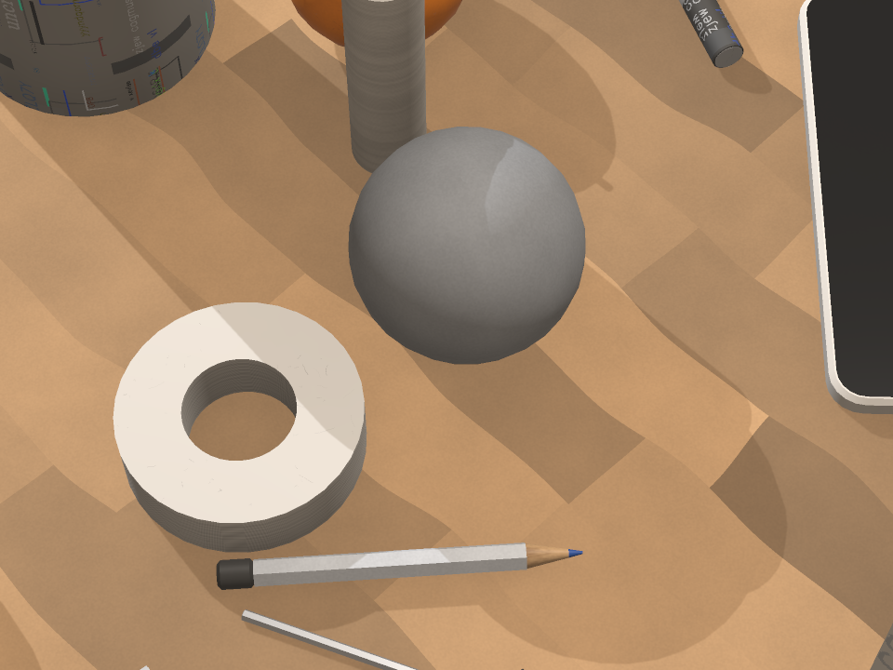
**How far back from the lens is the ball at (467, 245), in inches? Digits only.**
21

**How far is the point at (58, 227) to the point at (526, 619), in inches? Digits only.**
7

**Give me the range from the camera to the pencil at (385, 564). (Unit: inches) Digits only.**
22

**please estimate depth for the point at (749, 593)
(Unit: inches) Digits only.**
22

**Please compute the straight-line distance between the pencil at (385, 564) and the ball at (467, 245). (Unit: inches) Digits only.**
4

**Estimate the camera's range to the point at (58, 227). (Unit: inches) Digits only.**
24

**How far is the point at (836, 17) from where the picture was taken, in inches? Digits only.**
25

